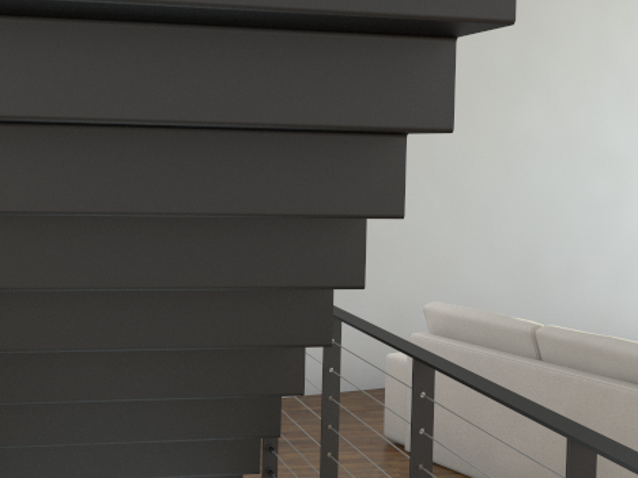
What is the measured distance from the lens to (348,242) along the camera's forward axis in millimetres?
2579

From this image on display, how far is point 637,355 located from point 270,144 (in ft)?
5.78

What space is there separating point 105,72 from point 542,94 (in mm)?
4476

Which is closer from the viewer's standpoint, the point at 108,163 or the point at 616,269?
the point at 108,163

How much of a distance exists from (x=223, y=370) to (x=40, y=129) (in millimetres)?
1055

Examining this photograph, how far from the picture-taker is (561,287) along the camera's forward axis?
6.30m

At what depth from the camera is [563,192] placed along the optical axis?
626 centimetres

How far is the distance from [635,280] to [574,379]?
2973 millimetres

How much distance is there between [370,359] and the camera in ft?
18.7

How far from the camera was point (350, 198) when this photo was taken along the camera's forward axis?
91.3 inches

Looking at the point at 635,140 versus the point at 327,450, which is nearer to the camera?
the point at 327,450

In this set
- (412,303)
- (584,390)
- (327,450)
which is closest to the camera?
(327,450)

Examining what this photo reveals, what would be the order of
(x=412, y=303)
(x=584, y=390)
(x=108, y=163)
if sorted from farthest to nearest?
(x=412, y=303) > (x=584, y=390) > (x=108, y=163)

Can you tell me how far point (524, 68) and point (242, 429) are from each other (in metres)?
3.32

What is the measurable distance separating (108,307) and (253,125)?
851mm

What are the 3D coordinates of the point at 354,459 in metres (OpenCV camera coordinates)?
(0.13, 0.80, 4.43)

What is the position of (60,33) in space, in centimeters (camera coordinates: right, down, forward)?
(-41, -33, 191)

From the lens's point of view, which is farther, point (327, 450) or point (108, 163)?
point (327, 450)

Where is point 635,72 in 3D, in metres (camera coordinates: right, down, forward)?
(1.70, -0.90, 6.46)

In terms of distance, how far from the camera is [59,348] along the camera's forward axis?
8.79ft

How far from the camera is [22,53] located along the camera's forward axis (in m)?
1.90

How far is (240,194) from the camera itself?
7.42 feet

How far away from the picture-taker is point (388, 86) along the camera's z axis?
2062 mm
